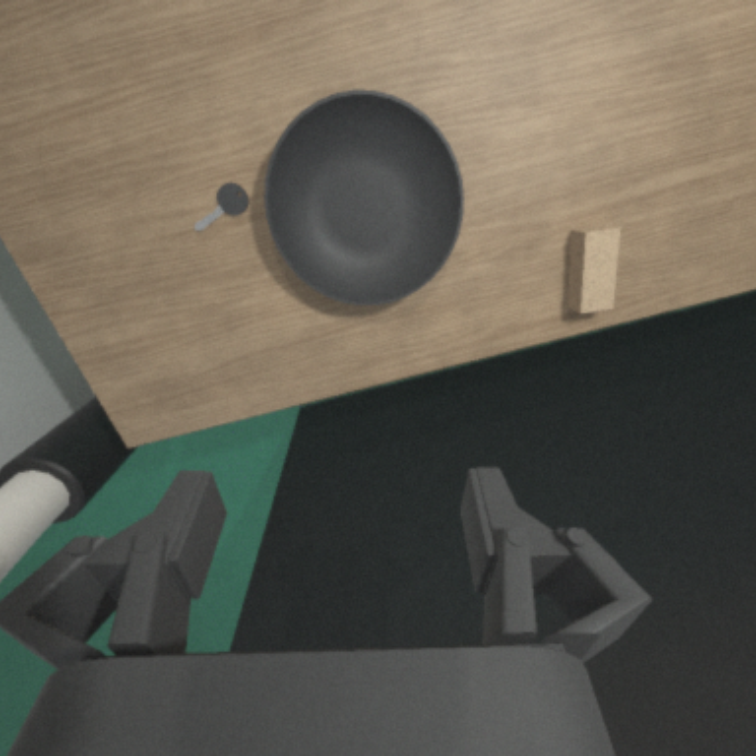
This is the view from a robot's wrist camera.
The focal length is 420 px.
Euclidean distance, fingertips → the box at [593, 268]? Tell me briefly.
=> Roughly 36.6 cm.
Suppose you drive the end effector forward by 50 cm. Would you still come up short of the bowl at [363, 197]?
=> no
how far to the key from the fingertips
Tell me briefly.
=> The key is 34.1 cm away.
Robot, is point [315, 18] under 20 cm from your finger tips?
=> no
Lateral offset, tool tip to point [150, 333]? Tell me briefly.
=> Maybe 22.1 cm to the left.
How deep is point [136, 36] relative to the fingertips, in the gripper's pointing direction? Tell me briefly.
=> 35.0 cm ahead.
